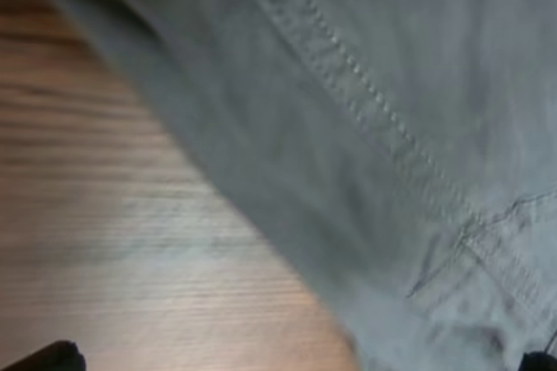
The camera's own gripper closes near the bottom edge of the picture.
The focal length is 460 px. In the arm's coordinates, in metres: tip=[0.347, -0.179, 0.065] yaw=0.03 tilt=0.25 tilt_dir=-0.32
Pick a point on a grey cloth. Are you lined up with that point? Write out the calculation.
Grey cloth: pixel (461, 115)
Where the gripper would land: (248, 192)
Offset right in the image ≈ 0.076 m
Offset up in the image ≈ 0.024 m
Image right, in the arm's axes = (cos(yaw), sin(yaw)) = (cos(0.03), sin(0.03)) = (1.000, 0.030)
Image up, in the arm's axes = (-sin(yaw), cos(yaw)) = (-0.030, 1.000)
Move = offset right × image right + offset up × image up = 0.076 × (1.000, 0.030) + 0.024 × (-0.030, 1.000) = (0.075, 0.026) m
Goal = tip + move = (0.347, -0.179) + (0.075, 0.026) = (0.422, -0.153) m
Distance to move = √(0.075² + 0.026²) = 0.079 m
Lined up (within 0.02 m)? 0.079 ≥ 0.02, so no
